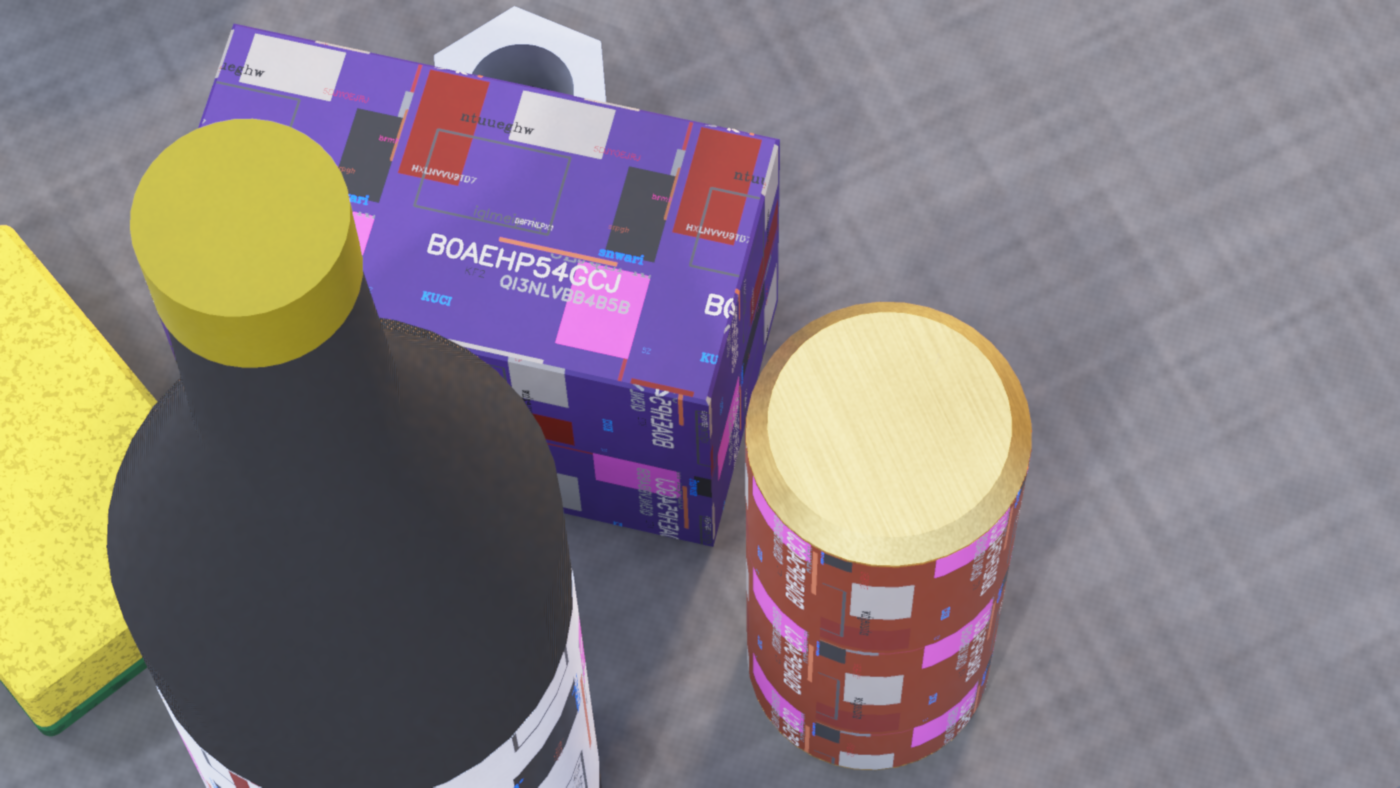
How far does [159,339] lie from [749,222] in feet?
0.52

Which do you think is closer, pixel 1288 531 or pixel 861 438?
pixel 861 438

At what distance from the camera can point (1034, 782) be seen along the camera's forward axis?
752 mm

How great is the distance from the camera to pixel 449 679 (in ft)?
1.84

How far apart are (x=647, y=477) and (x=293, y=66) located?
11.5cm

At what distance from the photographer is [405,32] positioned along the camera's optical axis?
827 millimetres

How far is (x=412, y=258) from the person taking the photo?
2.339ft

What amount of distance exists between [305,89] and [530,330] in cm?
7.4

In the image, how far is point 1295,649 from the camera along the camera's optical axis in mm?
763

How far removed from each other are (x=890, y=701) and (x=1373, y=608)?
126mm

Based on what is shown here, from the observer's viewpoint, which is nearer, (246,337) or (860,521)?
(246,337)

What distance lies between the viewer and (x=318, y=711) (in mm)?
558

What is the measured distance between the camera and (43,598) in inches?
29.16

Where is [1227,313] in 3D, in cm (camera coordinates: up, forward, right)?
(1.8, 79.5, 12.1)

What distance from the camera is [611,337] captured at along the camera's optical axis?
705 mm

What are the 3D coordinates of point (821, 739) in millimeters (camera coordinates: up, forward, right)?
(-73, 736, 26)

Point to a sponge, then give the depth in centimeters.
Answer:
(59,496), 75.0 centimeters

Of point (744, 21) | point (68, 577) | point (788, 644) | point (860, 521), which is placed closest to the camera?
point (860, 521)
